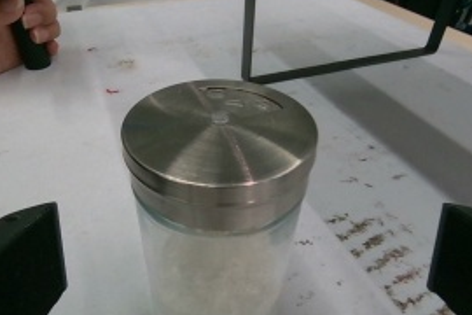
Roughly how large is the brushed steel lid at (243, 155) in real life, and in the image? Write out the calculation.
Actual size ≈ 4.3 cm
Edge pixels: (124, 155), (313, 155)
Size in pixels = 313 - 124 = 189 px
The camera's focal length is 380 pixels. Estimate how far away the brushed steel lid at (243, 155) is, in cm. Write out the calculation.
Distance from the camera = focal length × actual size / size in pixels = 380 × 4.3 / 189 = 8.6 cm
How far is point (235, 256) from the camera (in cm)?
9.4
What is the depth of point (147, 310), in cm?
16.9
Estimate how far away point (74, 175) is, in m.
0.238
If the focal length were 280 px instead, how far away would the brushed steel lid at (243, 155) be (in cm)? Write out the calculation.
Distance from the camera = focal length × actual size / size in pixels = 280 × 4.3 / 189 = 6.4 cm
